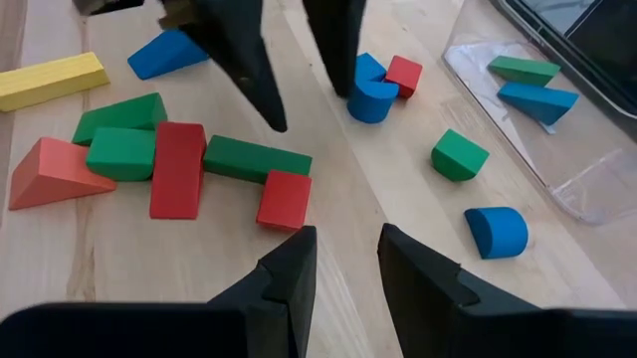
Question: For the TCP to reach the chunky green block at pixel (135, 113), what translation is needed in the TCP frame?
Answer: 14.3 cm to the left, 2.0 cm up and 13.4 cm forward in the gripper frame.

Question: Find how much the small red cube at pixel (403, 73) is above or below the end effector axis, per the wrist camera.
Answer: Just 4.4 cm up.

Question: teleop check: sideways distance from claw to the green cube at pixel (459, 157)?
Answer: Probably 9.6 cm to the right.

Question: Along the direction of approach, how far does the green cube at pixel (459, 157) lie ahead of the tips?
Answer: Around 14.7 cm forward.

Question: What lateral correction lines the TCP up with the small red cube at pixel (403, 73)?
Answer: That's 6.4 cm to the right.

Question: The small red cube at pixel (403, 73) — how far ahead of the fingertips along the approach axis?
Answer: That'd be 21.7 cm.

